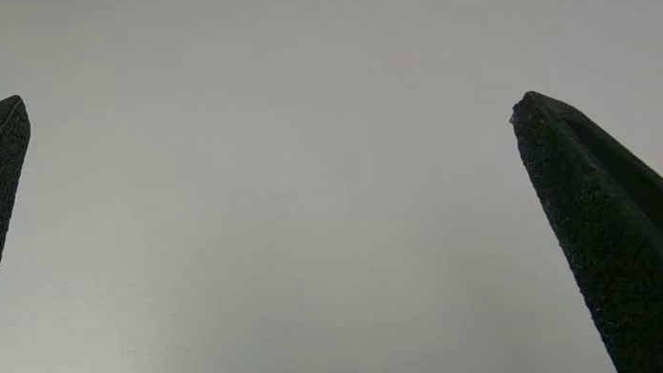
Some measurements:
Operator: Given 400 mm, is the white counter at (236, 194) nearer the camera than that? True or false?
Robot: True
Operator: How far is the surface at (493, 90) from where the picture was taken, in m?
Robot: 0.341 m
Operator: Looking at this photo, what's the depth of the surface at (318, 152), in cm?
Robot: 30.5 cm
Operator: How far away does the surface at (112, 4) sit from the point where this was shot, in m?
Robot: 0.399 m
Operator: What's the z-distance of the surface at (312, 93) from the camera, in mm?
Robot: 336 mm
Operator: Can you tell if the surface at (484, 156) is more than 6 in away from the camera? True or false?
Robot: True
